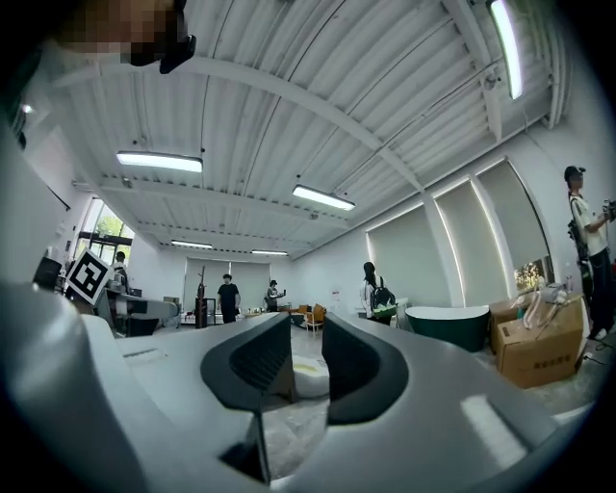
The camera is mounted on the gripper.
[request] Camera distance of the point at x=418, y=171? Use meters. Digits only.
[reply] 2.021
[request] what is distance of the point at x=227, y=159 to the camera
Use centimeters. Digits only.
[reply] 163.9
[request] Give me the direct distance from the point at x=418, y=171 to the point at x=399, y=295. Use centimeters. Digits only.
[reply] 235.1
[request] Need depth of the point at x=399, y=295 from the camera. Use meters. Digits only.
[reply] 2.541
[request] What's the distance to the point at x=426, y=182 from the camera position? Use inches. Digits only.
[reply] 79.5
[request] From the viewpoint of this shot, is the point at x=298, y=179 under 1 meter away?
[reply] No.
